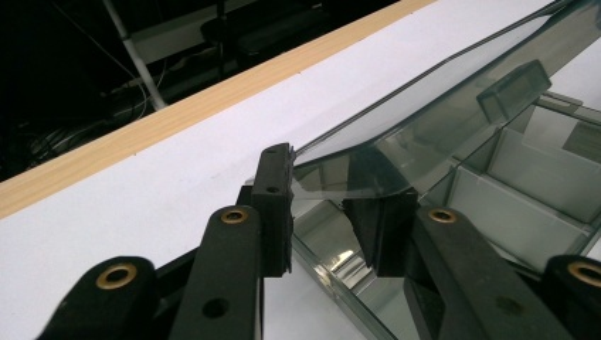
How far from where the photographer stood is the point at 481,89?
0.277ft

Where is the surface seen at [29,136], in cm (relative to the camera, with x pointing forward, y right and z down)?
(151.2, -134.5, -16.6)

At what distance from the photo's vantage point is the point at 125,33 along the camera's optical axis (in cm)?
130.2

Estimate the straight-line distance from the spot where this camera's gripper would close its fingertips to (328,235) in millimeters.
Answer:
98

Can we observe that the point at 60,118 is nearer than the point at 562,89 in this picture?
No

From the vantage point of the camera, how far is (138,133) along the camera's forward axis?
13.97 inches

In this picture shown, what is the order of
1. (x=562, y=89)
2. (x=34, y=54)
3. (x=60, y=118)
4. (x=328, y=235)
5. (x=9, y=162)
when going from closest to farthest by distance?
1. (x=328, y=235)
2. (x=562, y=89)
3. (x=9, y=162)
4. (x=34, y=54)
5. (x=60, y=118)

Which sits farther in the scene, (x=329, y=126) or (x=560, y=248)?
(x=329, y=126)

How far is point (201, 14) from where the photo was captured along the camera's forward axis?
1.438 metres

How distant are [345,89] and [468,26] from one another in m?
0.204

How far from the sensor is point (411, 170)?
76 mm

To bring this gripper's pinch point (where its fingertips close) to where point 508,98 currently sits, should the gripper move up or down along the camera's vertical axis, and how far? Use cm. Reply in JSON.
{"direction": "up", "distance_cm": 2.2}

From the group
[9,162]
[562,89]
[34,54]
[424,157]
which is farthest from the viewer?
[34,54]

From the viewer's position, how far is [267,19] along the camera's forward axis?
1.111 metres

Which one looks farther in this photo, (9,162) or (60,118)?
(60,118)

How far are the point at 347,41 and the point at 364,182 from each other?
1.404 ft

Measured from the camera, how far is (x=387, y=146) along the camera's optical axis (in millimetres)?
76

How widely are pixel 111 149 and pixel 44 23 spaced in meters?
1.445

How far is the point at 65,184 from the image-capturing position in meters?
0.308

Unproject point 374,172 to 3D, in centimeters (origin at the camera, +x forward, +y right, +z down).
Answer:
(7.7, 1.9, 0.1)

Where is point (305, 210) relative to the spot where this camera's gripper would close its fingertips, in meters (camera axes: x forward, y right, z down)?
(0.106, -0.006, 0.026)

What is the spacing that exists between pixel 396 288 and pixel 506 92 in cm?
12.2

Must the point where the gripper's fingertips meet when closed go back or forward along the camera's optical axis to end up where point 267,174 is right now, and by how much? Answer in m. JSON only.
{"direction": "back", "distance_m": 0.023}

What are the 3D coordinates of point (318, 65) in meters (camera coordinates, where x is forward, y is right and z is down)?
(0.368, 0.021, -0.125)

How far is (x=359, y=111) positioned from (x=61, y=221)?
27.0cm

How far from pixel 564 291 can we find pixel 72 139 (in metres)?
1.852

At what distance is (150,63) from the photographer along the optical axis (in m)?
1.566
